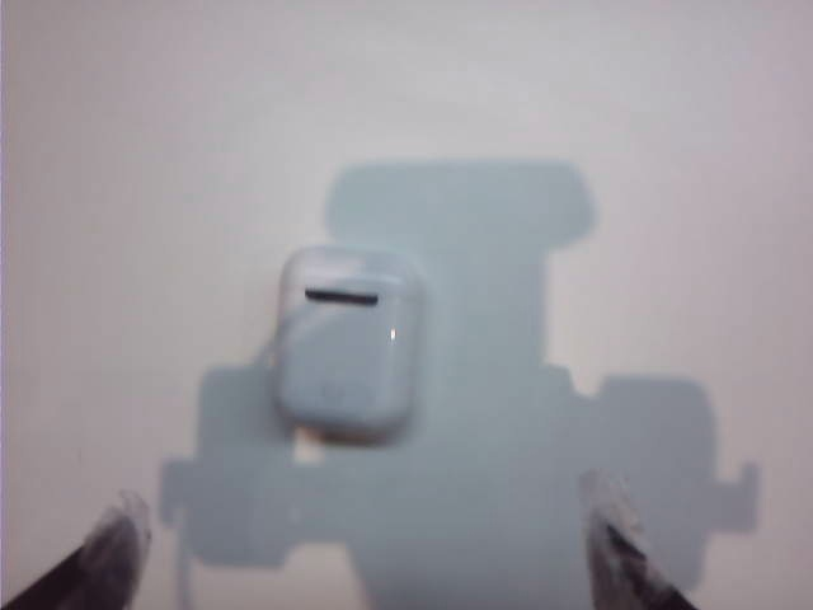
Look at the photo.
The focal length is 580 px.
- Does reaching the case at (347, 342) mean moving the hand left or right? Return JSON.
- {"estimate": "left"}
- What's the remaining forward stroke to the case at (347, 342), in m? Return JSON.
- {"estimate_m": 0.078}
